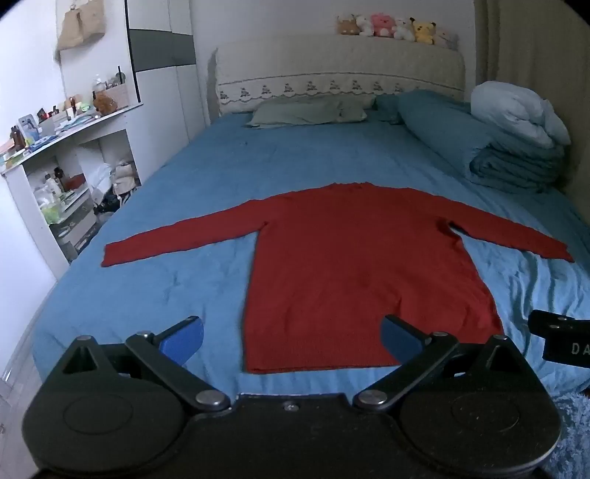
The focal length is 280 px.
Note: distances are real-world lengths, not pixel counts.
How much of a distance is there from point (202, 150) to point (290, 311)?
98.0 centimetres

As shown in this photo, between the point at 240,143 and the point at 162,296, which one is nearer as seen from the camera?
the point at 162,296

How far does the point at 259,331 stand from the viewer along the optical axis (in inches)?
15.45

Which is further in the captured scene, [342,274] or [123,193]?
[123,193]

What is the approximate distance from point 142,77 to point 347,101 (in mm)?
1174

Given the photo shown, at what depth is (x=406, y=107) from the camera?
1.24m

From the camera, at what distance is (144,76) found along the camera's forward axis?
3.355 feet

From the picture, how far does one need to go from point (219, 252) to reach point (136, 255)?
203 millimetres

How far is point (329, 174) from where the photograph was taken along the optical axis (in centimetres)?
81.3

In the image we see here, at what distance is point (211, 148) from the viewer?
1.13 metres

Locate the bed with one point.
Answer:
[184, 177]

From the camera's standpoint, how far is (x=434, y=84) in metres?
1.46

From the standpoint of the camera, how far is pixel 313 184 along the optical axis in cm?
76.6

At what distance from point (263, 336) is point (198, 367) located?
0.10 metres

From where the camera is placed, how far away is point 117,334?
0.39 meters

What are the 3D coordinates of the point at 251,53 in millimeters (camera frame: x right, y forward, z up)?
(-278, 1489, 1396)

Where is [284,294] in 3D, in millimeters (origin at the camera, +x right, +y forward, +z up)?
(-12, 447, -63)

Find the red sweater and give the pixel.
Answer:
[353, 272]

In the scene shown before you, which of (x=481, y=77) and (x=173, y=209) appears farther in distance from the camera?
(x=481, y=77)
